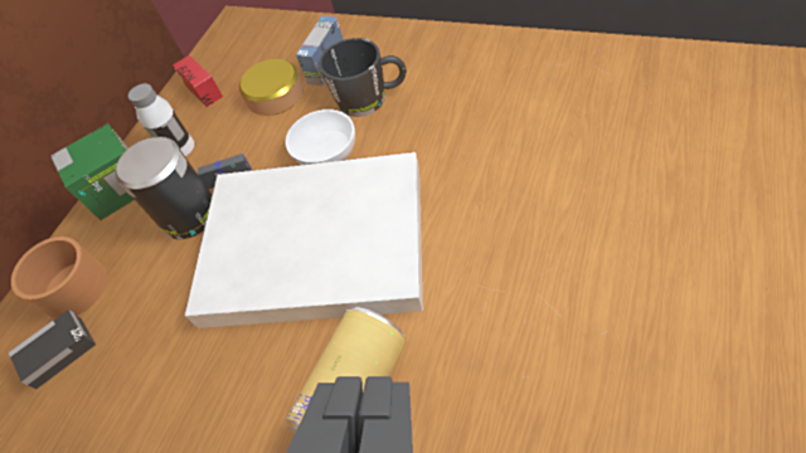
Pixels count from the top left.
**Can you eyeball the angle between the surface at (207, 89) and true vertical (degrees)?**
0

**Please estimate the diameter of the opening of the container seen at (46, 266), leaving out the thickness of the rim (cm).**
7.2

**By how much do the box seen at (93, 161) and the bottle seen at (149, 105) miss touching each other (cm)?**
3.4

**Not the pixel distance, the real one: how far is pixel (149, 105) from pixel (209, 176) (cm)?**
11.5

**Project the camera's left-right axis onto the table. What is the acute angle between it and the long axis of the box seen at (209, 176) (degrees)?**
16

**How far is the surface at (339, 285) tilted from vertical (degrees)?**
90

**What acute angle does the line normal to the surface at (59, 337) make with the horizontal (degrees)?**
90

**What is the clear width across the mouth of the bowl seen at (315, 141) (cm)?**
8.4

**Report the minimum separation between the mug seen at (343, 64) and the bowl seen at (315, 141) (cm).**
2.1

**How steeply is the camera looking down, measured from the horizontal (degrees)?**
54

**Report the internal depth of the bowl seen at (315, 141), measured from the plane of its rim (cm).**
2.6

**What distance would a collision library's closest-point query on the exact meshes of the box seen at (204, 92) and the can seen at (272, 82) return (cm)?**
4.0

